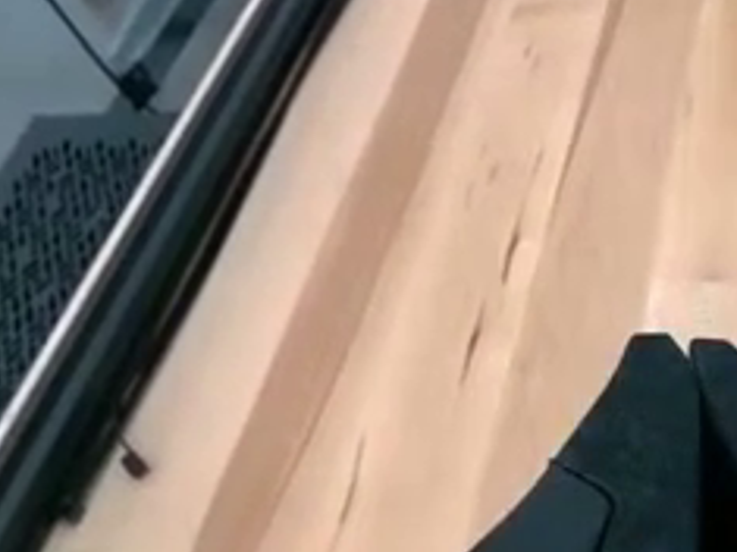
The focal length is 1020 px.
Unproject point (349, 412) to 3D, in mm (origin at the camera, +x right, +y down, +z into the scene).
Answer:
(-5, 47, 362)

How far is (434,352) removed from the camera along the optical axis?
1.201 feet

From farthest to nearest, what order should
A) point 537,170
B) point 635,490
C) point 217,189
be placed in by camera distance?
1. point 217,189
2. point 537,170
3. point 635,490

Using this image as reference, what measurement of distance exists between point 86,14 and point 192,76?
342 mm

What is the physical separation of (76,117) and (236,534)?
678 millimetres

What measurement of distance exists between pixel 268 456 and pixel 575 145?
0.545 ft

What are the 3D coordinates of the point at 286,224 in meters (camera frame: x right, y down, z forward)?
(-0.030, -0.021, 0.426)

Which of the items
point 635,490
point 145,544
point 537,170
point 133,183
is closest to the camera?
point 635,490

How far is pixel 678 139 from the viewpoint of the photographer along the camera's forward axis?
1.276 feet

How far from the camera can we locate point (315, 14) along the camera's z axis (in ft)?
1.650

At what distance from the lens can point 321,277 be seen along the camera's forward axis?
403mm

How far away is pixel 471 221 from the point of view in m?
0.397

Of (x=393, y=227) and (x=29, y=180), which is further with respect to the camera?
(x=29, y=180)

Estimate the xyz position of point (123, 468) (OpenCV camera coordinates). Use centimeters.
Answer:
(-8.0, 6.5, 37.8)

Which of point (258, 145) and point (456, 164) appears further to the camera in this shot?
point (258, 145)

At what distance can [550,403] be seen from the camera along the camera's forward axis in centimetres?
33.9

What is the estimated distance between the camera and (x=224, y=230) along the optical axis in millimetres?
434

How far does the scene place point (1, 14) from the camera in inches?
87.48

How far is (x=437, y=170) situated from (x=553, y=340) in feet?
0.328

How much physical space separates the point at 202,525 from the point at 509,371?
111 mm

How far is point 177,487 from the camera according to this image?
0.367 metres

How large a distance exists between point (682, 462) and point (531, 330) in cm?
28.7

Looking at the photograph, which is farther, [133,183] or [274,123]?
[133,183]
